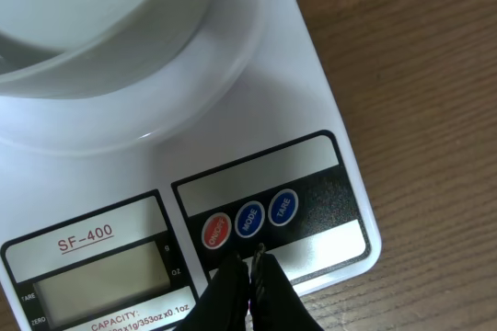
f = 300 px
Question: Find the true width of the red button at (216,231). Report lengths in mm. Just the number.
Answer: 11

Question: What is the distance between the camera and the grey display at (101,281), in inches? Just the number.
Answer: 4.7

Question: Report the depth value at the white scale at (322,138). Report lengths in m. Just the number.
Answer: 0.120

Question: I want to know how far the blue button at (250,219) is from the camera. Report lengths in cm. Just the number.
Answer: 12.0

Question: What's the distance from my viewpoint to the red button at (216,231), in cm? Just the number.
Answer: 12.0

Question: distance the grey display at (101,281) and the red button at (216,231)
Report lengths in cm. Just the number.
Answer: 5.1

